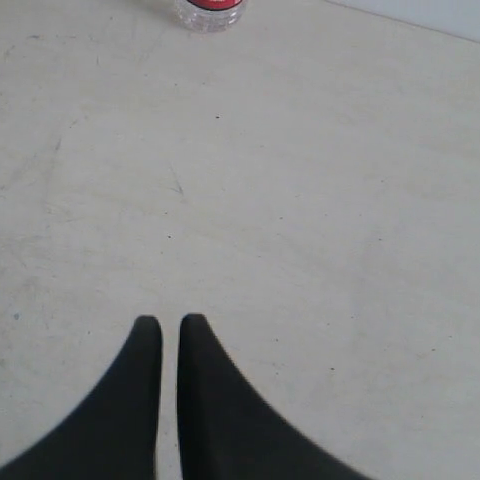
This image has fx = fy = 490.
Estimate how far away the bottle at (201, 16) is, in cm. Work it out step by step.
True size ≈ 5.4 cm
Endpoints: (179, 16), (240, 16)
Apparent size = 240 - 179 = 61 px
Distance = focal length · true size / apparent size = 490 · 5.4 / 61 = 43.4 cm
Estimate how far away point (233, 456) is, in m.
0.064
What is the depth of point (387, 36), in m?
0.451
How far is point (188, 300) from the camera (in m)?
0.383
